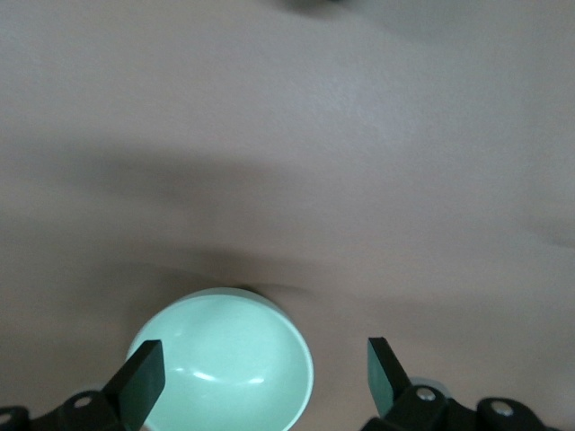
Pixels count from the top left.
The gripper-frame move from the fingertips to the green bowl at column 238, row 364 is 3.1 centimetres to the left, 7.8 centimetres down and 11.8 centimetres forward.
